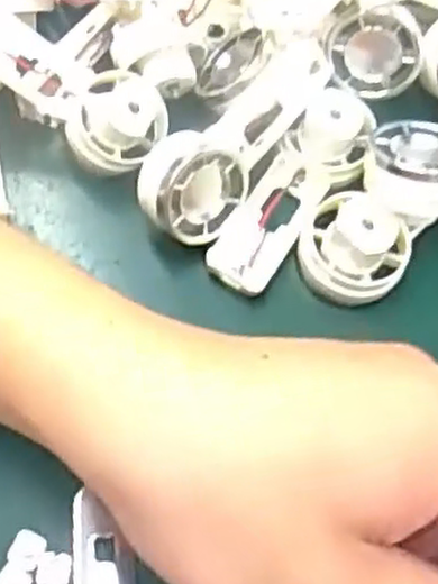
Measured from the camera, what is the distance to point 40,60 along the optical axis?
32.5 centimetres

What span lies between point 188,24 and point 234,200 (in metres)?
0.077

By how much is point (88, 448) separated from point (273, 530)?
4.9 cm

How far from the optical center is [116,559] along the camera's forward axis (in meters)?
0.290

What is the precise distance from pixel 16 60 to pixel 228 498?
195 mm

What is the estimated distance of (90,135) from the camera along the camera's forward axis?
1.057 ft

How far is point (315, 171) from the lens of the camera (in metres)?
0.339

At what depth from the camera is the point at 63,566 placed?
289mm

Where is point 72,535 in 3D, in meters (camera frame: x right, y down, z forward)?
(-0.049, 0.079, 0.292)

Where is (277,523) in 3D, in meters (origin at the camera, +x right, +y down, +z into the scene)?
(0.013, 0.053, 0.212)

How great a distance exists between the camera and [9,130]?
0.371 metres

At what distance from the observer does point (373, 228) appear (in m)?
0.312

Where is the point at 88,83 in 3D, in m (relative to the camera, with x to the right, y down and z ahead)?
(-0.053, -0.084, 0.323)

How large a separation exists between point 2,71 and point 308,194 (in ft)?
0.437

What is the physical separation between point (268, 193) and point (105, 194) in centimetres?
6.9

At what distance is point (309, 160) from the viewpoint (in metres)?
0.338

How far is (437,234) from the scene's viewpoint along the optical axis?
0.342 meters
